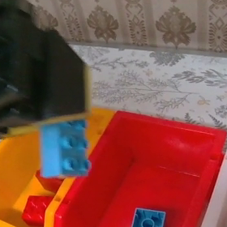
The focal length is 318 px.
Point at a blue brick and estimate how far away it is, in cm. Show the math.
Pixel: (65, 147)
Edge pixels: (40, 151), (88, 147)
Size in the image = √((88 - 40)² + (151 - 147)²) = 48 px
Physical size ≈ 3.5 cm
Depth = focal length × physical size / size in the image = 318 × 3.5 / 48 = 23.2 cm
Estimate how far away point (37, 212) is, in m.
0.370
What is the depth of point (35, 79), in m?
0.171
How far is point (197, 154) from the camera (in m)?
0.330
